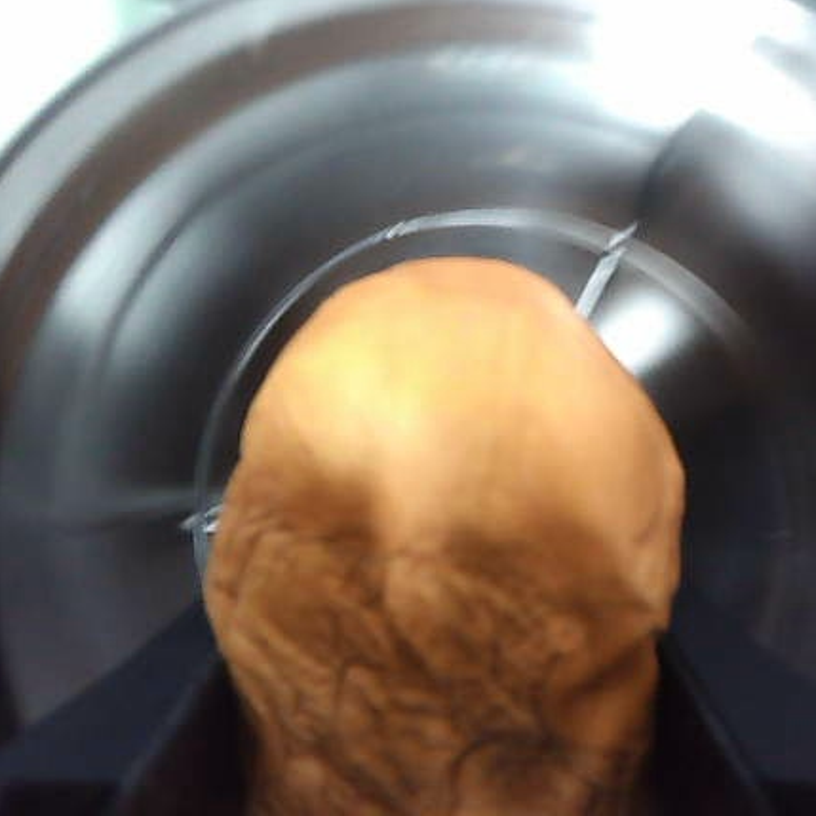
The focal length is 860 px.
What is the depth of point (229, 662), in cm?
8.4
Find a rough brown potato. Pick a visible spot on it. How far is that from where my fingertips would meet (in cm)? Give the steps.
Where the fingertips would meet: at (442, 562), depth ~ 12.3 cm
Rough brown potato: at (444, 573), depth ~ 7.2 cm
Ahead = object depth - fingertip depth = 7.2 - 12.3 = -5.1 cm
Right of the fingertips ~ 0.0 cm
Down from the fingertips ~ -1.1 cm
Total distance = sqrt(ahead**2 + right**2 + down**2) = sqrt((-5.1)**2 + 0.0**2 + (-1.1)**2) = 5.2 cm
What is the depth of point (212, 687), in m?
0.081
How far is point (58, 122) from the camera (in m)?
0.113
